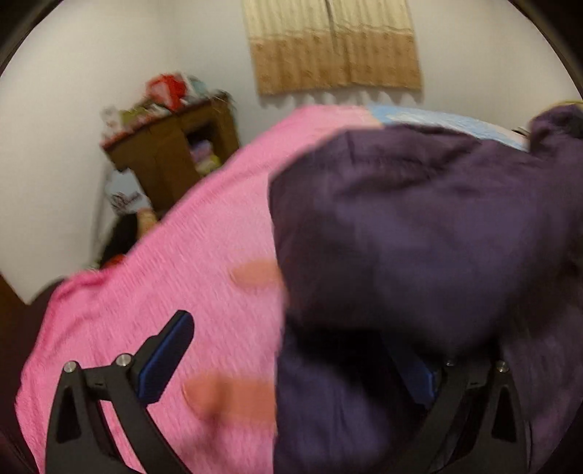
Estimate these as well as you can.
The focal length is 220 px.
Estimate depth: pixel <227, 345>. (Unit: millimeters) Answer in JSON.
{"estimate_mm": 180}
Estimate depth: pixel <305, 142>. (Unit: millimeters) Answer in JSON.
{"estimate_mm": 522}
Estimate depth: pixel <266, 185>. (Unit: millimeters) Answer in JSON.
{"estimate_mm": 361}
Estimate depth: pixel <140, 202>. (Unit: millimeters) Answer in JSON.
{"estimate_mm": 1294}
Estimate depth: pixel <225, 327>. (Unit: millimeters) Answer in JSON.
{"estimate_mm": 192}
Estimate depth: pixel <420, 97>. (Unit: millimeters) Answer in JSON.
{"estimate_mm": 1264}
